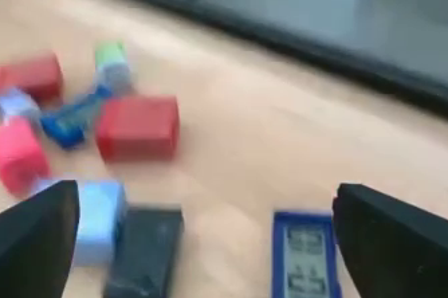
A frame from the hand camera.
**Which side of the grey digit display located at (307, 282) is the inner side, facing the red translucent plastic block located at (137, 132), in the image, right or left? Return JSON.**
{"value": "left"}

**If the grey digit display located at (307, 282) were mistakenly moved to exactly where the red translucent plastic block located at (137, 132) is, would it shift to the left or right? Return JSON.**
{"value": "left"}

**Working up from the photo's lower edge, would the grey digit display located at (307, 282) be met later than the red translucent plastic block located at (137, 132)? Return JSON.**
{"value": "no"}

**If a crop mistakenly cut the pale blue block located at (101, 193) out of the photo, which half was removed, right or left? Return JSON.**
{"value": "left"}

